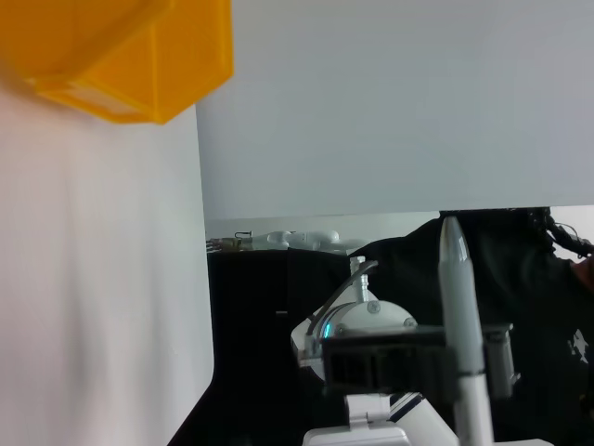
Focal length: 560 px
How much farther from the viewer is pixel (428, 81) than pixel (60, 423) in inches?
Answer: 13.4
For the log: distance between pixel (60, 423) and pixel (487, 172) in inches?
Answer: 23.2
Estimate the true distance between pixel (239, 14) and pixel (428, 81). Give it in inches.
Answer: 10.4
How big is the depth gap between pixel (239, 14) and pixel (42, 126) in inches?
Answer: 14.3
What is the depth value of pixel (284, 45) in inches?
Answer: 29.8
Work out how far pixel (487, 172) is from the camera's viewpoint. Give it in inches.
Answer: 29.8
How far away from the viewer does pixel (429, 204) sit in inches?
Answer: 30.5
